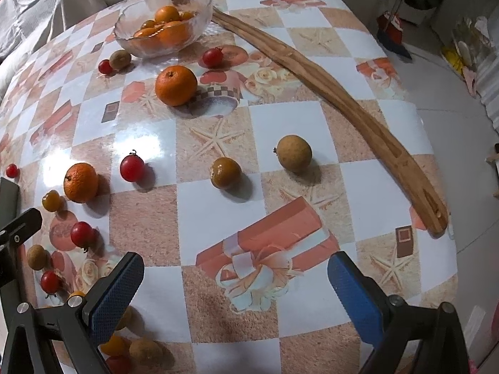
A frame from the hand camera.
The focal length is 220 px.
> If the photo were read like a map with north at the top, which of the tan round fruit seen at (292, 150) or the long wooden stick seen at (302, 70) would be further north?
the long wooden stick
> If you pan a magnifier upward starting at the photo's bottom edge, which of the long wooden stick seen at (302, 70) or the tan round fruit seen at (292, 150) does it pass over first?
the tan round fruit
